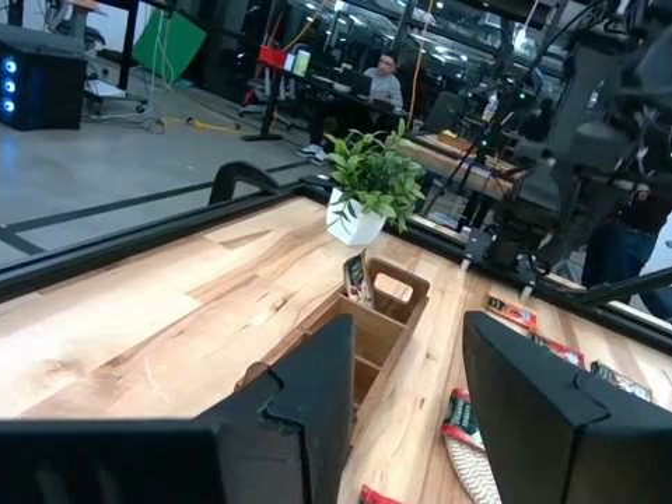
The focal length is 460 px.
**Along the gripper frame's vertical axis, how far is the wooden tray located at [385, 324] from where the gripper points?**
down 135 mm

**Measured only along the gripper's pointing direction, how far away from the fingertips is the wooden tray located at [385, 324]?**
259 mm

